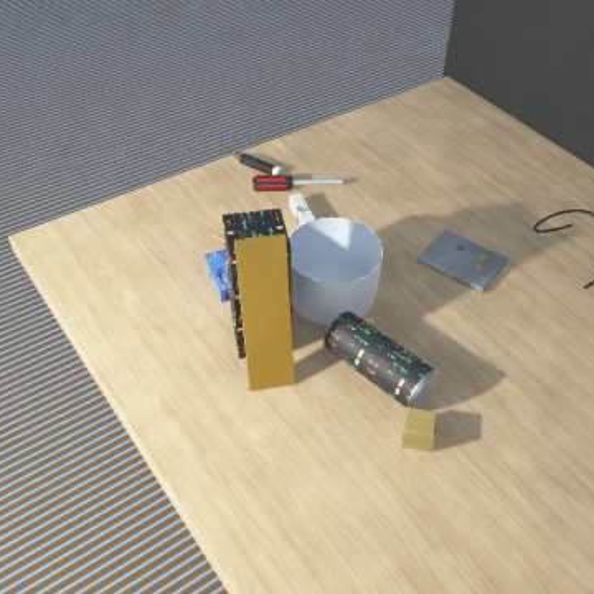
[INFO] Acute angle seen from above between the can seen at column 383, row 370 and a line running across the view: 45°
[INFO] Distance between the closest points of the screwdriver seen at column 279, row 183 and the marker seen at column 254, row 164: 1 centimetre
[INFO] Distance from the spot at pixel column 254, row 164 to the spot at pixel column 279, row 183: 7 centimetres
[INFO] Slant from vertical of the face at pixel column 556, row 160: 90°
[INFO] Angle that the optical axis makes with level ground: 46°
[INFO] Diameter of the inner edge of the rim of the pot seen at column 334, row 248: 12 centimetres
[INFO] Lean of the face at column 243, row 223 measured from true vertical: 90°
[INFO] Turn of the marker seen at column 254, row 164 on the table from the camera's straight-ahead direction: 57°
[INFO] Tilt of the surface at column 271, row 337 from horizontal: 76°
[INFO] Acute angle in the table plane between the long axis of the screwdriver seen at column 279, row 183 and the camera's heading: 86°
